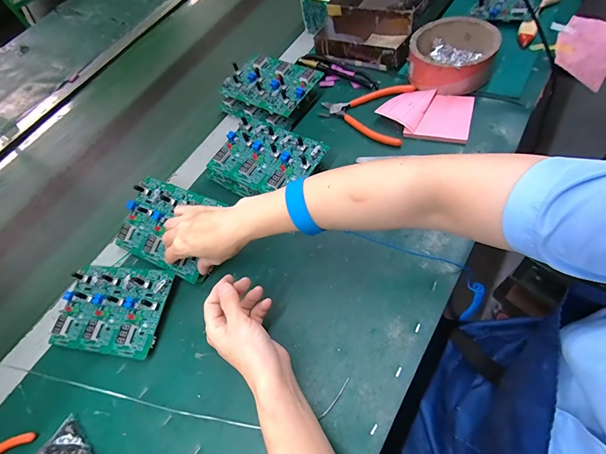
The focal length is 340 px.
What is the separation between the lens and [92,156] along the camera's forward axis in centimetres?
61.6

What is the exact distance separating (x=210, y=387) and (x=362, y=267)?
8.46 inches

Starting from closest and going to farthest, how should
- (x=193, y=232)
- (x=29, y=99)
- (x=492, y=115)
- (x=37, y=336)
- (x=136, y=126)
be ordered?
(x=193, y=232), (x=37, y=336), (x=492, y=115), (x=136, y=126), (x=29, y=99)

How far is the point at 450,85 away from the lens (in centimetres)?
49.0

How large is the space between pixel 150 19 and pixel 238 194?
64.6 centimetres

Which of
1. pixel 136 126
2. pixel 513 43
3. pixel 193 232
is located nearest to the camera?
pixel 193 232

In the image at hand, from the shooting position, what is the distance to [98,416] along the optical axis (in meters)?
0.372

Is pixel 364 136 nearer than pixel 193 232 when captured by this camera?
No

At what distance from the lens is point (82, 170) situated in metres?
0.602

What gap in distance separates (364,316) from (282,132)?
0.912ft

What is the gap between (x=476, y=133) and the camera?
0.468m

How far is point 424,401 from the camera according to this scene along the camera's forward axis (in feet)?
1.472

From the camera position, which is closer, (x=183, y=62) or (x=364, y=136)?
(x=364, y=136)

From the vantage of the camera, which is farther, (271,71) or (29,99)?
(29,99)

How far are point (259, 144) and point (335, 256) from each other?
194 mm

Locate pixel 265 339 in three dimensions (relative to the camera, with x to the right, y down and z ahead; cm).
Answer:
(-3.4, 10.2, 30.5)

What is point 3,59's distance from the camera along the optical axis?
893 mm

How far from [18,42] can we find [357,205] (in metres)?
1.158

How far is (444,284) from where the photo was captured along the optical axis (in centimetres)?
37.9

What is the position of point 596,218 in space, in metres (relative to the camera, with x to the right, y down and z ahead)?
(0.173, -0.005, 0.198)

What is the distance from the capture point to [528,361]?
0.268 meters

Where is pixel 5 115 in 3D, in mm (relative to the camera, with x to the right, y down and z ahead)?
(-643, -243, 728)

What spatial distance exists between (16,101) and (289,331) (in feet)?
2.751
